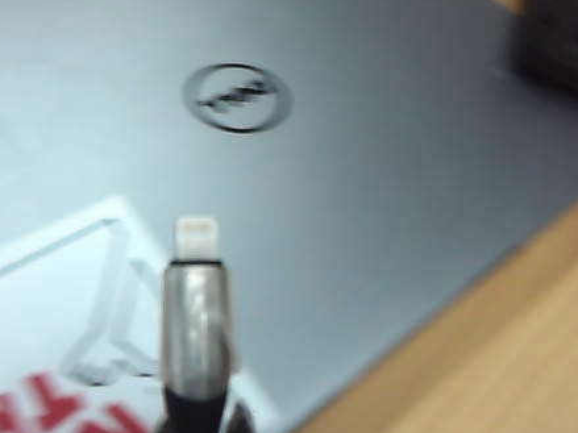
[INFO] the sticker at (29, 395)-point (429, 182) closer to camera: The sticker at (29, 395).
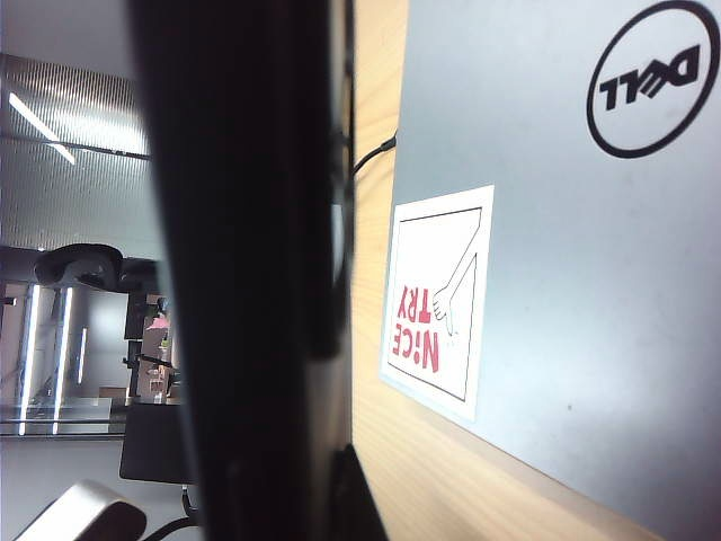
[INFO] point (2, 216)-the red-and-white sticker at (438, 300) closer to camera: The red-and-white sticker at (438, 300).
